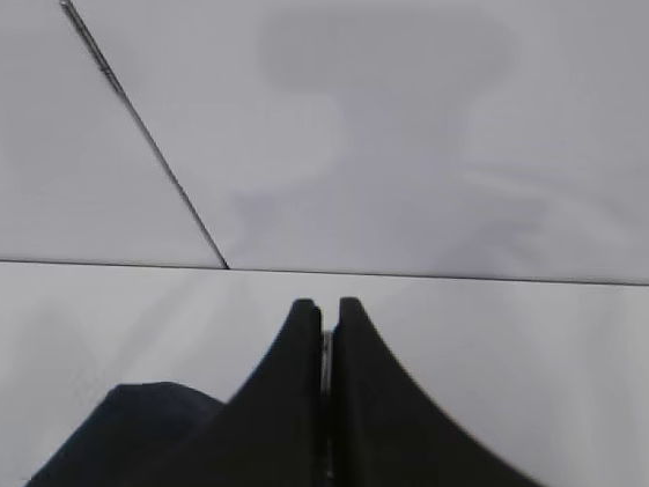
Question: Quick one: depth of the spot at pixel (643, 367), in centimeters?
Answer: approximately 31.8 cm

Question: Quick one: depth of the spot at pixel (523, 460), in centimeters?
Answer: approximately 30.4 cm

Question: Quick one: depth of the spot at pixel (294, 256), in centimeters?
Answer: approximately 36.0 cm

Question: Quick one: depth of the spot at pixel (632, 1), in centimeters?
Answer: approximately 17.3 cm

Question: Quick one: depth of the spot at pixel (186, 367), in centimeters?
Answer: approximately 35.7 cm

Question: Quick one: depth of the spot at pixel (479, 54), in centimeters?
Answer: approximately 19.7 cm

